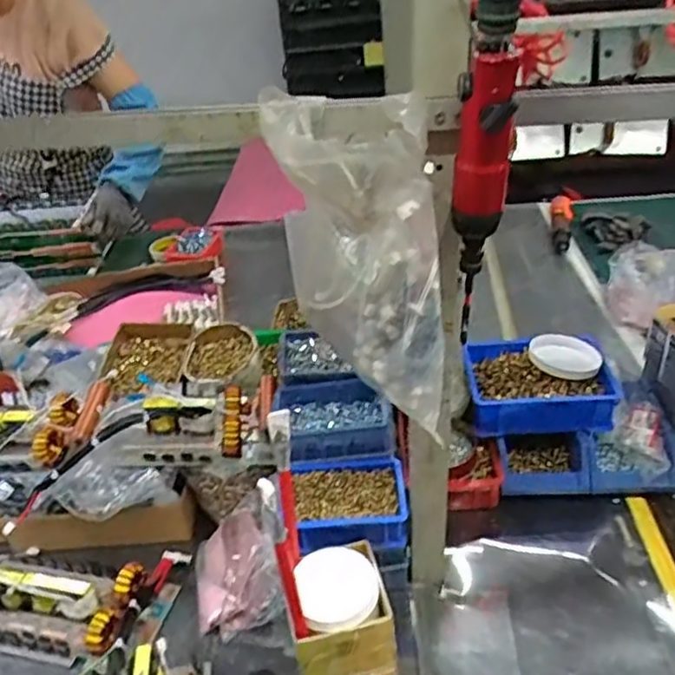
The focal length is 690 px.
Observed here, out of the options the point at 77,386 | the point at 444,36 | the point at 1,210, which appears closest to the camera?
the point at 444,36

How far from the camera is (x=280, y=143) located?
47.9 cm

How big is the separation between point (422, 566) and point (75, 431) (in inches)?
19.51

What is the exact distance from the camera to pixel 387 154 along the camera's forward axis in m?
0.46

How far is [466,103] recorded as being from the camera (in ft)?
1.58

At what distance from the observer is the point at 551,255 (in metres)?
1.58

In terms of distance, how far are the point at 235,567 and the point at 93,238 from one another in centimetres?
102.5

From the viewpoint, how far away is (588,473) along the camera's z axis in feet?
3.08

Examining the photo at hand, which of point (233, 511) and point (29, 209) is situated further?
point (29, 209)

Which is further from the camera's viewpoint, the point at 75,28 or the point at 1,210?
the point at 1,210

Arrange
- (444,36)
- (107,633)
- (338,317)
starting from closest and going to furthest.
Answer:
1. (444,36)
2. (338,317)
3. (107,633)

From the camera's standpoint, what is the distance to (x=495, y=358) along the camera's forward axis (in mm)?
1028

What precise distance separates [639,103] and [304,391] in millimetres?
521

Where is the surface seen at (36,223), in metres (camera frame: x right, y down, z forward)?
(-0.715, -0.271, 1.625)

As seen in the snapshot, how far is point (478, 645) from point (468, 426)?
0.961 ft

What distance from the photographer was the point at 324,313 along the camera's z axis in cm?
55.8

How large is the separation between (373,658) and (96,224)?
1183 mm

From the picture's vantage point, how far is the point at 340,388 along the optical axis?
2.913ft

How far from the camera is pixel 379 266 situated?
0.49 m

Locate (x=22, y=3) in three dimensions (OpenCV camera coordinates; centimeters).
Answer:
(-68.6, -72.7, 149.4)

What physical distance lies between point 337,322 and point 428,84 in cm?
19.5

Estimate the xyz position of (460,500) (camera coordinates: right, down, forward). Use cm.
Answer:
(17.0, 22.5, 94.7)

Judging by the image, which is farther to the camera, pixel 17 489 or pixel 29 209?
pixel 29 209
